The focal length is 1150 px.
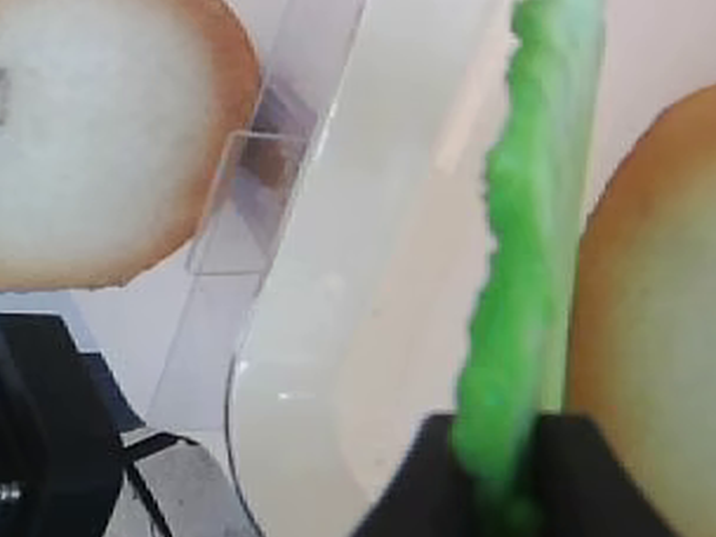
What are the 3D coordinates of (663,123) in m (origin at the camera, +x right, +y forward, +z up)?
(0.050, 0.184, 0.024)

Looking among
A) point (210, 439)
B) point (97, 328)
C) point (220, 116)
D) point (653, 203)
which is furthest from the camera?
point (97, 328)

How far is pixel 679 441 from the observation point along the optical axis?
180 millimetres

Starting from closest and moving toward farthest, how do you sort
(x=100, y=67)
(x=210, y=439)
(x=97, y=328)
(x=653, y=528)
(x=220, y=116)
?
(x=653, y=528), (x=100, y=67), (x=220, y=116), (x=210, y=439), (x=97, y=328)

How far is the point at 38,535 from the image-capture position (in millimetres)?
426

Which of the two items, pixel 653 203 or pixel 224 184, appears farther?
pixel 224 184

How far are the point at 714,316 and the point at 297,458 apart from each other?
5.38 inches

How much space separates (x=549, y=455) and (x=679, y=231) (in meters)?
0.086

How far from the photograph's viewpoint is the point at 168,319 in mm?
374

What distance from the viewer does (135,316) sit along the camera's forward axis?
393 mm

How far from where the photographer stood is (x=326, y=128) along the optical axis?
0.255 meters

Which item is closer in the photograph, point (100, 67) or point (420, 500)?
point (420, 500)

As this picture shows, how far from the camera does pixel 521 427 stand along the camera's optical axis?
0.346 feet

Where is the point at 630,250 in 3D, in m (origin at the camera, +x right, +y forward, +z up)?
(0.046, 0.189, 0.003)

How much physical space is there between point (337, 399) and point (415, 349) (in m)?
0.030

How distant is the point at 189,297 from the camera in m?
0.362

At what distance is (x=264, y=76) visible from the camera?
316 millimetres

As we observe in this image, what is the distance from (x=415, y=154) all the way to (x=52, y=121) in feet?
0.290

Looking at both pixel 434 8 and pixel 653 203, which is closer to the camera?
pixel 653 203

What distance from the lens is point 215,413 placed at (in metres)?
0.344

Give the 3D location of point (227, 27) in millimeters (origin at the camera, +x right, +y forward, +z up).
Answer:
(-32, 294, 60)

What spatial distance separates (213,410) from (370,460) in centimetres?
7.8

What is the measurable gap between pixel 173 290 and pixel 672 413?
0.719 ft
